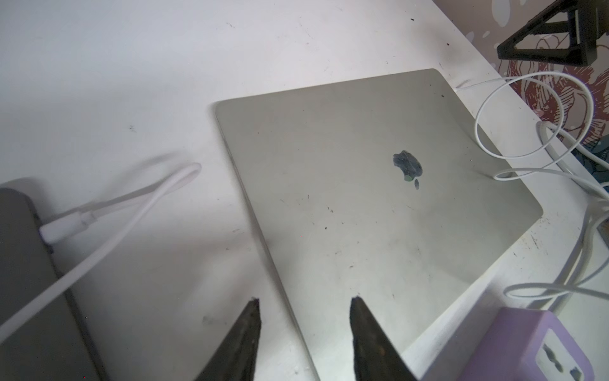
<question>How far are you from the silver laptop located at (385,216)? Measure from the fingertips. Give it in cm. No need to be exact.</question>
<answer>About 11 cm</answer>
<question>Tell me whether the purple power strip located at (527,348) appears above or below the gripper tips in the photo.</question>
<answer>Below</answer>
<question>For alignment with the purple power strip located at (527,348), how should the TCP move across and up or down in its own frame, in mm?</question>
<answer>158 mm right and 75 mm down</answer>
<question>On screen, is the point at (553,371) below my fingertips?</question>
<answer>Yes</answer>
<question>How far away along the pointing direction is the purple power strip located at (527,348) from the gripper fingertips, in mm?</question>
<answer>About 23 mm</answer>
